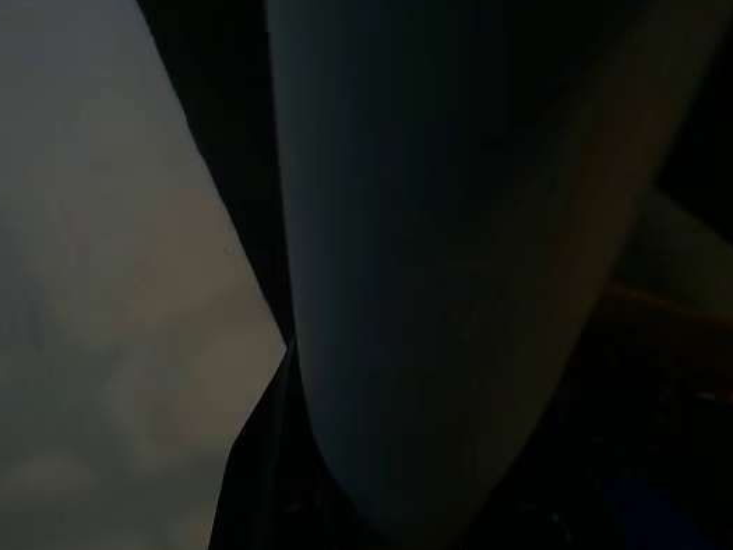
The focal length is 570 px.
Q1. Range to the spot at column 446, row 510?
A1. It's about 6.9 centimeters away.

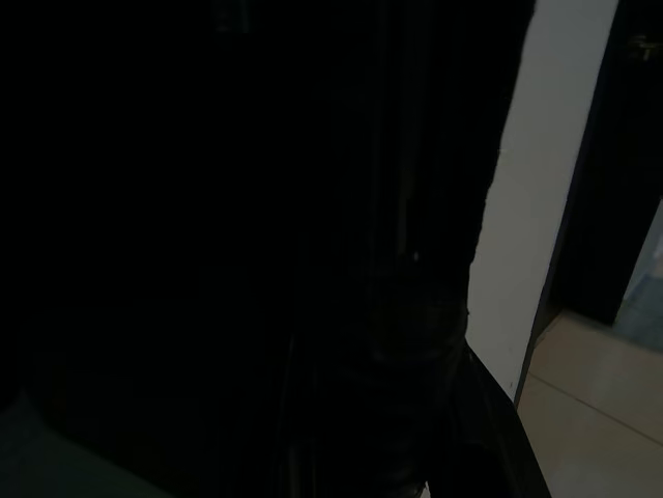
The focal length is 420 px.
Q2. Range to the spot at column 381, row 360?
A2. It's about 6.7 centimeters away.

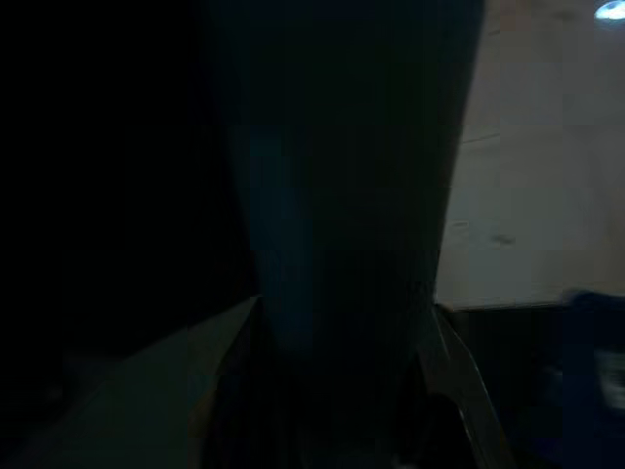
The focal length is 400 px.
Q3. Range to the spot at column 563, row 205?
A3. It's about 80.4 centimeters away.

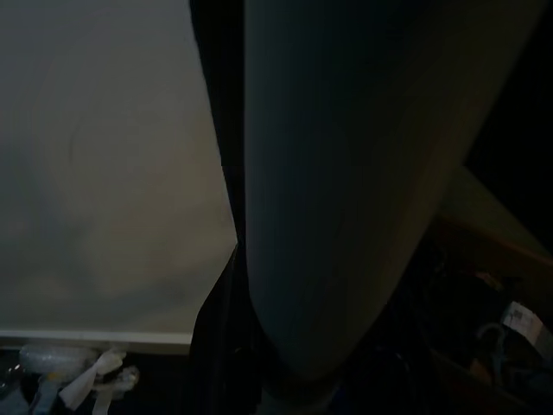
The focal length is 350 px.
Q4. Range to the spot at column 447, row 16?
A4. It's about 4.7 centimeters away.

